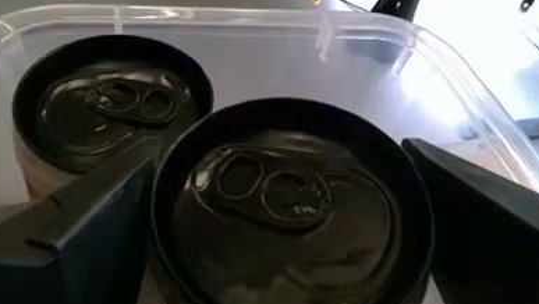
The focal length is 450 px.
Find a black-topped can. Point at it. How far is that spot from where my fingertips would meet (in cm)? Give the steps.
Where the fingertips would meet: at (288, 163), depth: about 10.9 cm
Black-topped can: at (291, 215), depth: about 8.8 cm
Forward = object depth - fingertip depth = 8.8 - 10.9 = -2.1 cm
Right of the fingertips: about -0.1 cm
Down from the fingertips: about 0.7 cm
Distance = sqrt(forward^2 + right^2 + down^2) = sqrt((-2.1)^2 + (-0.1)^2 + 0.7^2) = 2.2 cm
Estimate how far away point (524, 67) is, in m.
1.880
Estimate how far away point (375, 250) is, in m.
0.086
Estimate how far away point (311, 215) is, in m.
0.089
